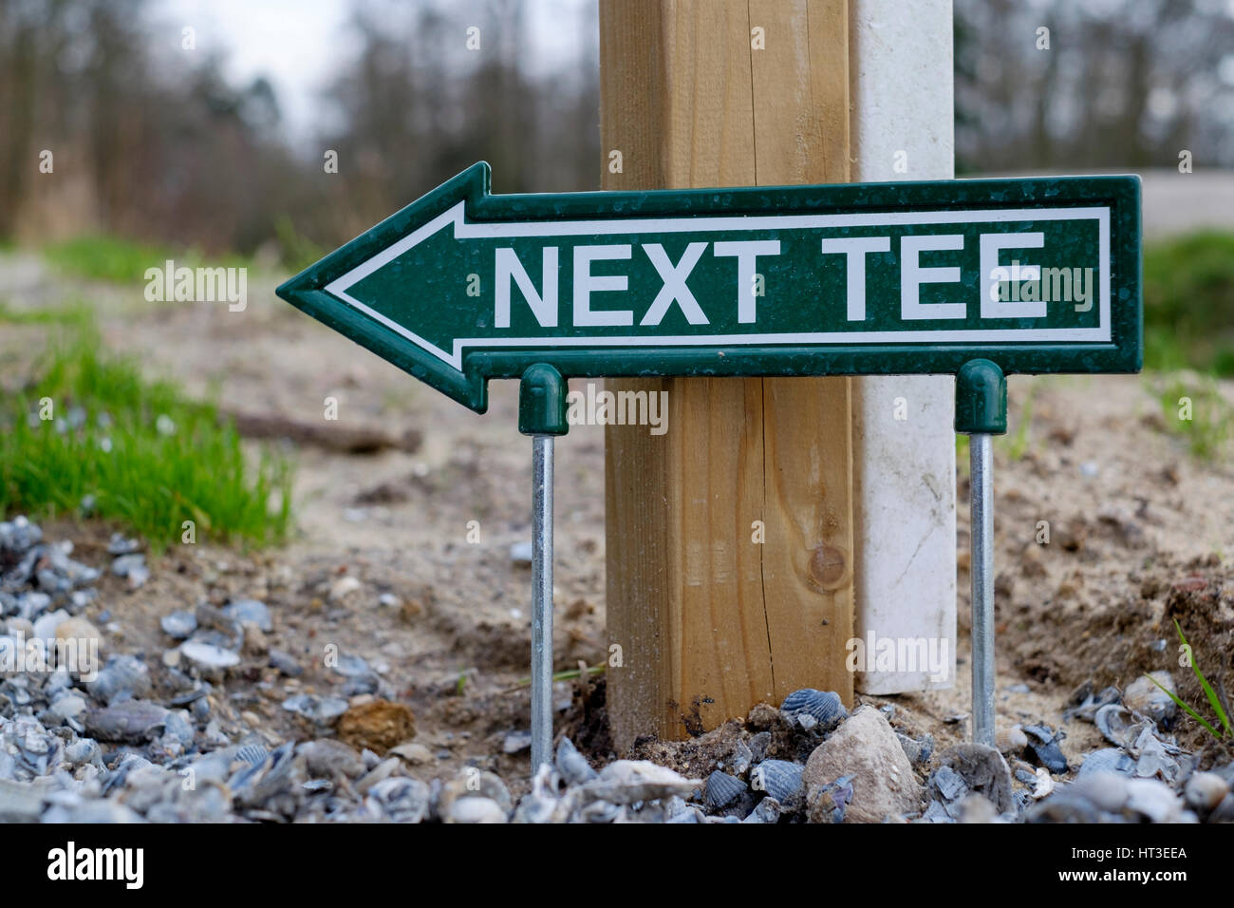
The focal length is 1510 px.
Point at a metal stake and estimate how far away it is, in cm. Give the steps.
Location: (981, 516)
Opposite edges: (978, 360), (988, 745)
Size in pixels = sqrt((988 - 978)**2 + (745 - 360)**2) = 385 px
Real size ~ 15.3 cm
Distance from the camera = focal length * real size / size in pixels = 1510 * 15.3 / 385 = 60.0 cm
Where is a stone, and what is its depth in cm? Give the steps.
Location: (865, 767)
Opposite edges: (831, 736), (914, 812)
Size in pixels = sqrt((914 - 831)**2 + (812 - 736)**2) = 113 px
Real size ~ 4.4 cm
Distance from the camera = focal length * real size / size in pixels = 1510 * 4.4 / 113 = 58.8 cm
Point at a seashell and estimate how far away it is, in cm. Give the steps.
Location: (636, 784)
Opposite edges: (578, 788), (702, 781)
Size in pixels = sqrt((702 - 578)**2 + (788 - 781)**2) = 124 px
Real size ~ 4.7 cm
Distance from the camera = focal length * real size / size in pixels = 1510 * 4.7 / 124 = 57.2 cm
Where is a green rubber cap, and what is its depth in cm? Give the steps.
Location: (980, 399)
Opposite edges: (979, 360), (981, 434)
Size in pixels = sqrt((981 - 979)**2 + (434 - 360)**2) = 74 px
Real size ~ 2.9 cm
Distance from the camera = focal length * real size / size in pixels = 1510 * 2.9 / 74 = 59.2 cm
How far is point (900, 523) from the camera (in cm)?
68.4
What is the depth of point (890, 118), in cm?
67.5
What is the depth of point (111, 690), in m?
0.74
